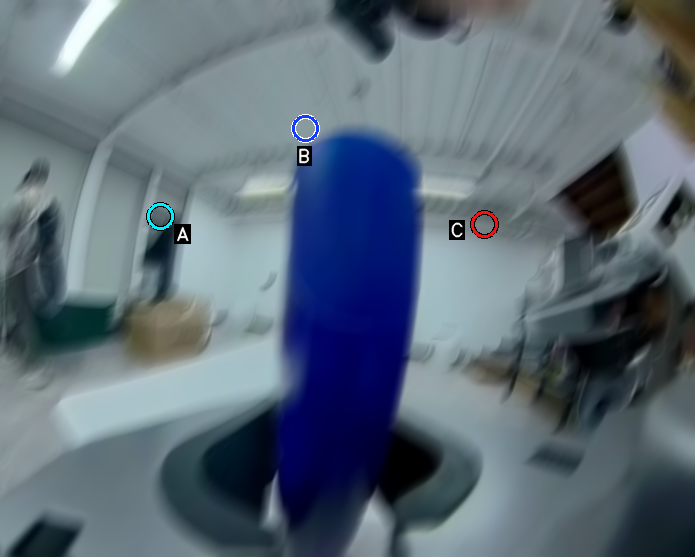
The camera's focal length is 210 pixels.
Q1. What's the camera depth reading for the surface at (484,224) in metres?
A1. 3.66 metres

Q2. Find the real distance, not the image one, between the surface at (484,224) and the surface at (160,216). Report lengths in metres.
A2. 5.72 metres

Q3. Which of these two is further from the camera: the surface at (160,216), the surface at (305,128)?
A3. The surface at (160,216)

